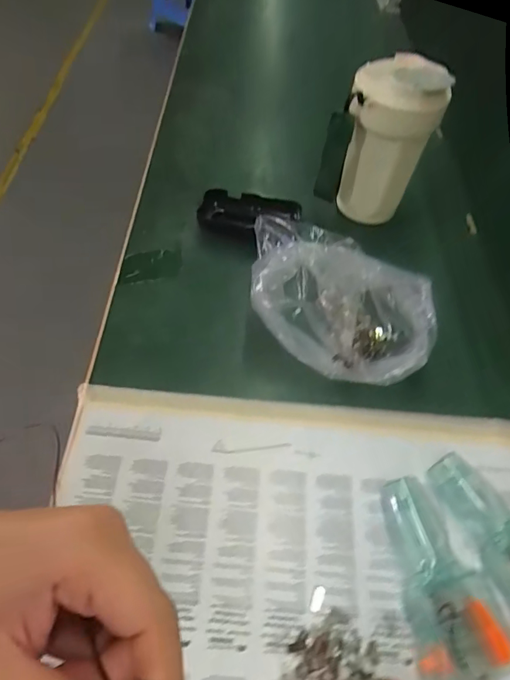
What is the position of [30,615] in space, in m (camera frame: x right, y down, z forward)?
(-0.082, 0.101, 0.172)

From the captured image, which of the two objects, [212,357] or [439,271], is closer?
[212,357]

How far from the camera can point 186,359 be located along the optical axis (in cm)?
43.5

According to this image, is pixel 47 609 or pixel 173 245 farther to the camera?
pixel 173 245

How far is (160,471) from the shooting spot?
35.4 centimetres

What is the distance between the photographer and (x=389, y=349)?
1.370 ft

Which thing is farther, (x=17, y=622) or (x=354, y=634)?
(x=354, y=634)

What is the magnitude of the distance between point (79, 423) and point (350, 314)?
0.255m

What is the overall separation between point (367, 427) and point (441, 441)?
0.061 metres

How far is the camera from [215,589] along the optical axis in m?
0.310

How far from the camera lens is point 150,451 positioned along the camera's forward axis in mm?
362

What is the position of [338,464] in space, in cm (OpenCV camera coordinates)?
(6.5, 9.7, 36.2)

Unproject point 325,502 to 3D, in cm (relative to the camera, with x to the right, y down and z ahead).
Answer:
(5.3, 12.0, 34.8)

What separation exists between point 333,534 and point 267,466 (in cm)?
6.7

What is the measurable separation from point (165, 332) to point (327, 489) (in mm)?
198

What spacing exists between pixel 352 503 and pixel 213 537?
0.105 meters

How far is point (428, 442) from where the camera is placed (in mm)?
382

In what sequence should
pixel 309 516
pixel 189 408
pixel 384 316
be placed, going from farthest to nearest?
pixel 384 316
pixel 189 408
pixel 309 516

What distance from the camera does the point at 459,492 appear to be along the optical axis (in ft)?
1.150

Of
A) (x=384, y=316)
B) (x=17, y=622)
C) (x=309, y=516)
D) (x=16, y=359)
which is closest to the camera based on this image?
(x=17, y=622)

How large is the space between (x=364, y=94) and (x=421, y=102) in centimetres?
5.2

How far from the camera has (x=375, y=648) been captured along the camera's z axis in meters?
0.296

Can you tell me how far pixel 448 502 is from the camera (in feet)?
1.147
